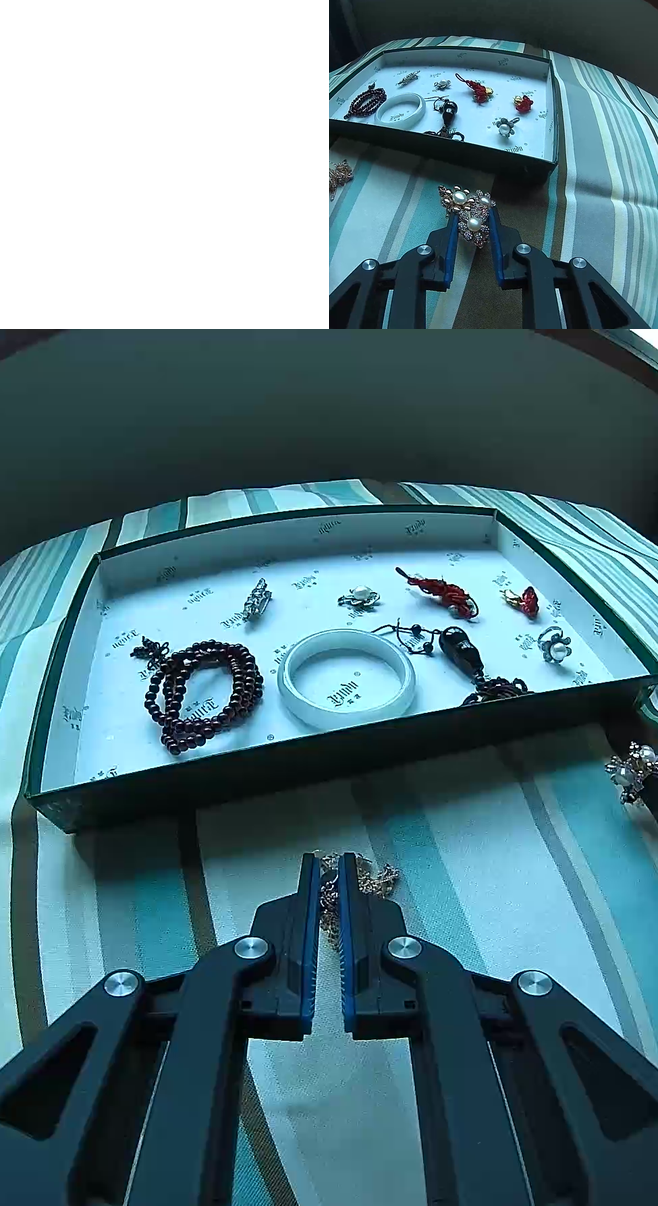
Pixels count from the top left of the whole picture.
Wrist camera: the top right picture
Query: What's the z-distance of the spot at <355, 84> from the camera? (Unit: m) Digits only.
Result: 0.236
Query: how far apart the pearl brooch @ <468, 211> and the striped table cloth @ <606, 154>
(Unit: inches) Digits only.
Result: 6.9
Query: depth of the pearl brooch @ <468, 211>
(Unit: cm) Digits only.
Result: 12.0
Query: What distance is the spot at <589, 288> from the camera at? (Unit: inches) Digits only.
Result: 2.2
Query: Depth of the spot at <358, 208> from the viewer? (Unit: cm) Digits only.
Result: 13.4
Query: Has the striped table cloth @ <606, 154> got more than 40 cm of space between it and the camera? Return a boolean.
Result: False
